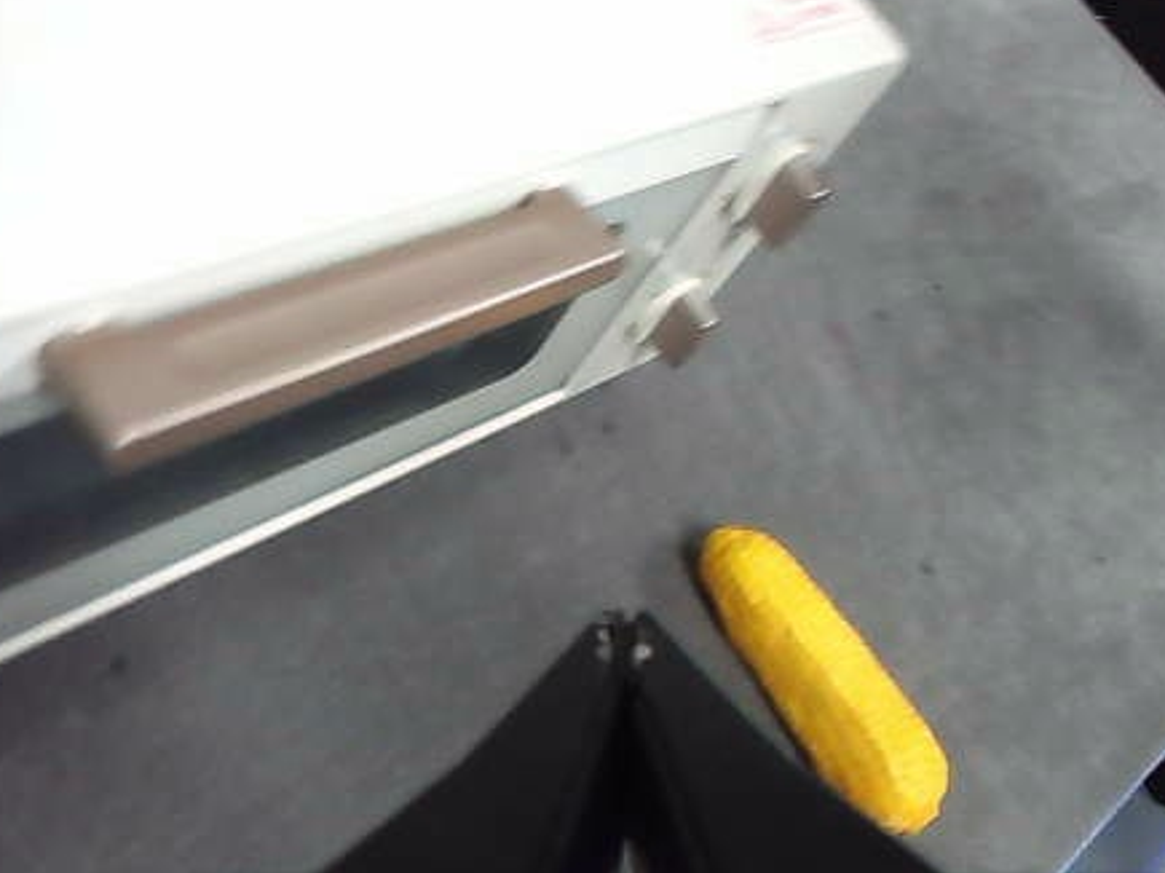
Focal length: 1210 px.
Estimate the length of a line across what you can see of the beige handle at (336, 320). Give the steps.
True size ≈ 2.6 cm
Endpoints: (322, 272), (356, 385)
Apparent size = √((356 - 322)² + (385 - 272)²) = 118 px
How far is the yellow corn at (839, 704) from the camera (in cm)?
45.2
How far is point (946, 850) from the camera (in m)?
0.486
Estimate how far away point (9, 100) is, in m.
0.241
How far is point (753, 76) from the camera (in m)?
0.349
